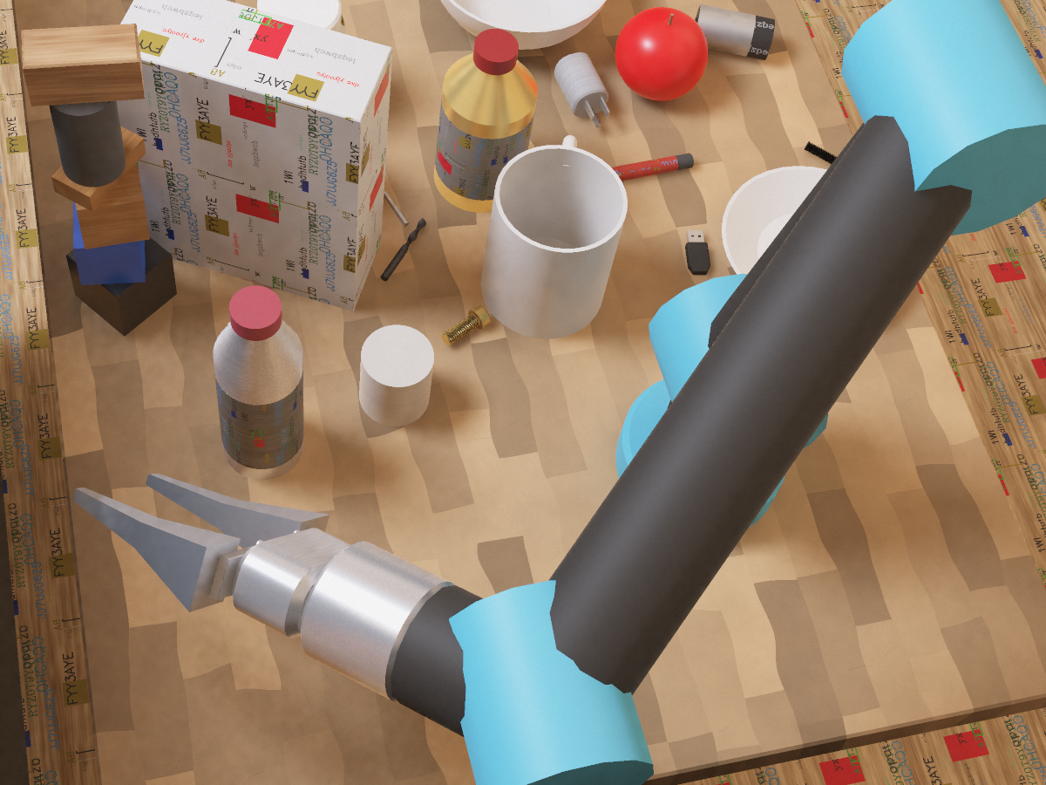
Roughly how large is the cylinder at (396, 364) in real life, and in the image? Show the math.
True size ≈ 6.9 cm
Edges: (393, 426), (399, 326)
Size in the image = sqrt((399 - 393)^2 + (426 - 326)^2) = 100 px
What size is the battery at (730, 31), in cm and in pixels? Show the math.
True size ≈ 5.9 cm
Edges: (699, 25), (771, 40)
Size in the image = sqrt((771 - 699)^2 + (40 - 25)^2) = 74 px
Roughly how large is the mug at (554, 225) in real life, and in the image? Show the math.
True size ≈ 14.1 cm
Edges: (527, 335), (576, 138)
Size in the image = sqrt((576 - 527)^2 + (335 - 138)^2) = 203 px
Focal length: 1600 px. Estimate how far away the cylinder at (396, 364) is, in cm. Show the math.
Depth = focal length * true size / size in the image = 1600 * 6.9 / 100 = 110.4 cm
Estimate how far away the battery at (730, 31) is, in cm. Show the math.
Depth = focal length * true size / size in the image = 1600 * 5.9 / 74 = 127.6 cm
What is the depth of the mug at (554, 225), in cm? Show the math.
Depth = focal length * true size / size in the image = 1600 * 14.1 / 203 = 111.1 cm
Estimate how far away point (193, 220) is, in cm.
108.4
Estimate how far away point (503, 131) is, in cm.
110.6
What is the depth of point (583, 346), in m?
1.134
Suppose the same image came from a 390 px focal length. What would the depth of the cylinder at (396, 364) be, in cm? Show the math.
Depth = focal length * true size / size in the image = 390 * 6.9 / 100 = 26.9 cm
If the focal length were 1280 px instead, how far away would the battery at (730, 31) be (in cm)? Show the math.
Depth = focal length * true size / size in the image = 1280 * 5.9 / 74 = 102.1 cm
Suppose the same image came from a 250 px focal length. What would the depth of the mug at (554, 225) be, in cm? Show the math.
Depth = focal length * true size / size in the image = 250 * 14.1 / 203 = 17.4 cm
